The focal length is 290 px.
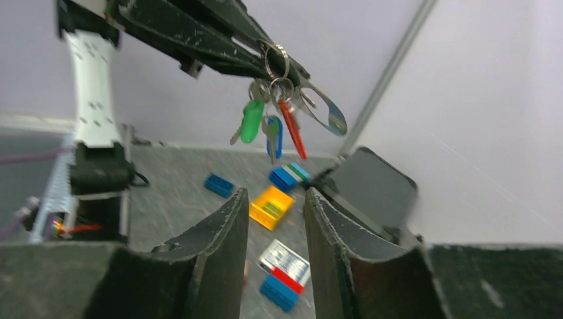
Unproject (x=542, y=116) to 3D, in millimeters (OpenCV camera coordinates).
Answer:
(545, -91, 590)

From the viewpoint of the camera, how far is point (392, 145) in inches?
35.87

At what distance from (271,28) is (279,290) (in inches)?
23.51

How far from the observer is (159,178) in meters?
0.630

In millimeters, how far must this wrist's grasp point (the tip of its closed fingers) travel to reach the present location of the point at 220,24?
124

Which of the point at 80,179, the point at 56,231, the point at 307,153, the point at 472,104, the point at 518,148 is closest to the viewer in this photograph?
the point at 80,179

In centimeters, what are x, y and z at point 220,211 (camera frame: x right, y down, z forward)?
(-2.3, 1.9, 10.9)

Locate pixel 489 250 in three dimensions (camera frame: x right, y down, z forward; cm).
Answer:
(2.5, 1.1, 3.4)

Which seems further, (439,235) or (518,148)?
(439,235)

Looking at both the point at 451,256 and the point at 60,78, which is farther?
the point at 60,78

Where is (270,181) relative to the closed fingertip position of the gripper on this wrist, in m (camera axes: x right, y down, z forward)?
(-0.024, 0.039, 0.610)

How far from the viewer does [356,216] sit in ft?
1.968

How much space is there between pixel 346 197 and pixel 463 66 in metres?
0.467

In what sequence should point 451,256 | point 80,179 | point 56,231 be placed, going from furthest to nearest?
point 56,231 > point 80,179 > point 451,256

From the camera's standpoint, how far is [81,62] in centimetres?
43.8

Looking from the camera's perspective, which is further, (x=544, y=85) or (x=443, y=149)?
(x=443, y=149)

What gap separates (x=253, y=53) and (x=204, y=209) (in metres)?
0.454

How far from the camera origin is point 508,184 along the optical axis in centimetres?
63.5

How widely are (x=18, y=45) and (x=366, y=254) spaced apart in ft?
2.532

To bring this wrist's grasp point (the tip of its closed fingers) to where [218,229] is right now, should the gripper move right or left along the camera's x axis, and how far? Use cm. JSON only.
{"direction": "left", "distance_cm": 1.8}

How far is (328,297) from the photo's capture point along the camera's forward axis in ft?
0.256

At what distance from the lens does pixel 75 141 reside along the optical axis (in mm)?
413

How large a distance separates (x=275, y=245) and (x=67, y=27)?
50.7cm

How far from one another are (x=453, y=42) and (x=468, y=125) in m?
0.229

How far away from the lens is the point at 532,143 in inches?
23.68

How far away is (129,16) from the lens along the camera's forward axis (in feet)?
0.544

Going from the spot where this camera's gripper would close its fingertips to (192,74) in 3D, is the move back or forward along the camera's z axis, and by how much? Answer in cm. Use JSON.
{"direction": "forward", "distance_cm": 10.1}
